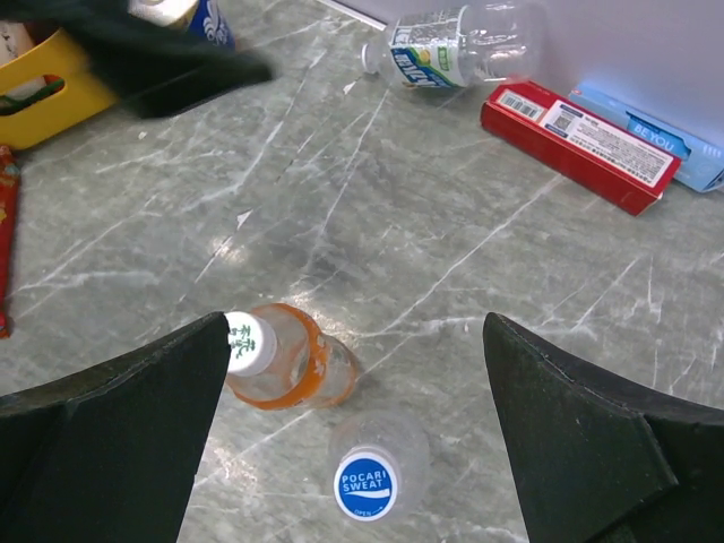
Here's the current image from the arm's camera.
If the photo were rotated 360 degrees, which side would the red box at (617, 164) end up on, left or right?
Answer: right
Would the white cap at (252, 338) get closer to the centre if the camera's view shifted left?
Answer: yes
Which side should I shove the white cap at (252, 338) from, left or right, so it slides out of the frame across the closer side edge?
Answer: right
